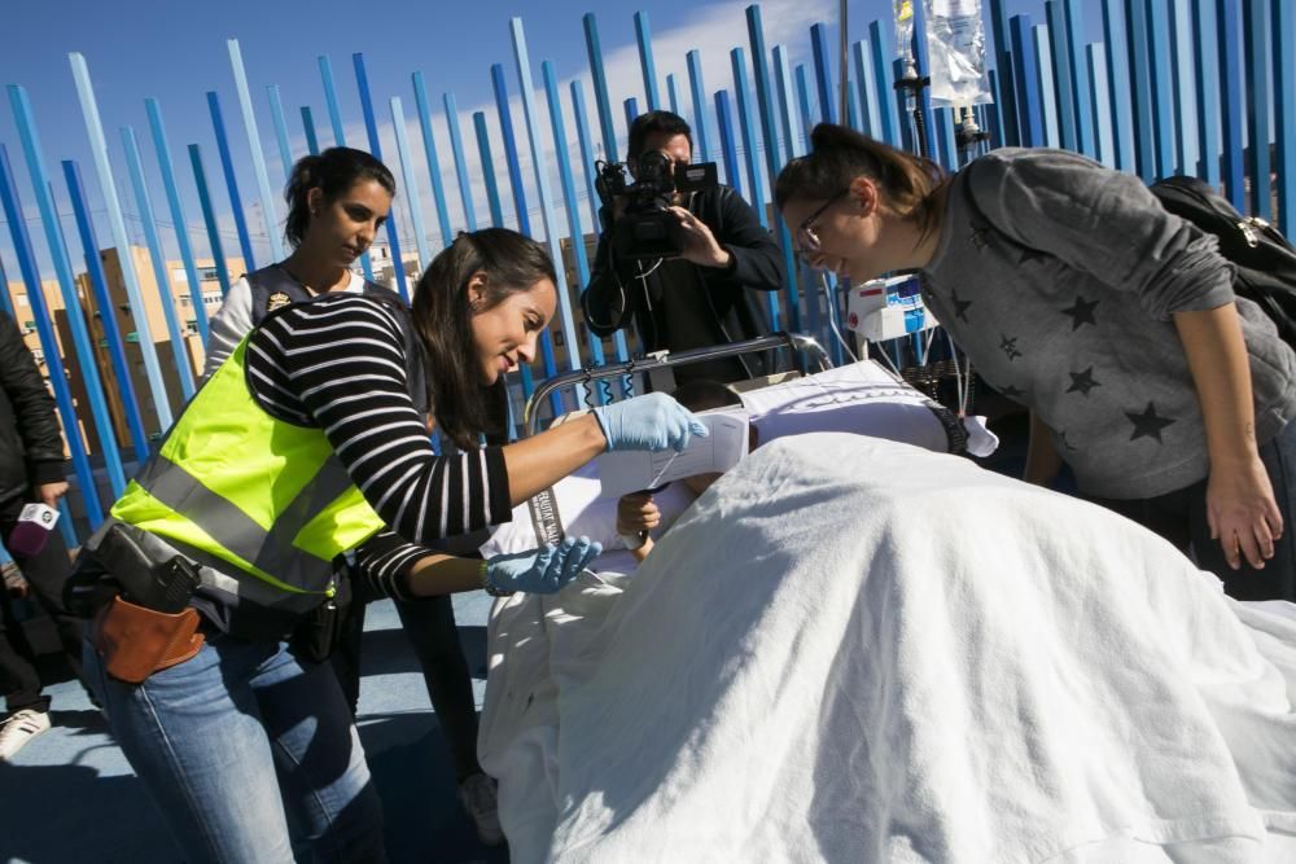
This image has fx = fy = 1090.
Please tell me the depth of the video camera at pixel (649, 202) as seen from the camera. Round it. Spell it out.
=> two hundred seventy-four centimetres
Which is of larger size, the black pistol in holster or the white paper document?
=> the white paper document
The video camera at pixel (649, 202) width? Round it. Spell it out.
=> twenty-seven centimetres
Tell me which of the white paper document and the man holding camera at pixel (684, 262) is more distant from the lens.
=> the man holding camera
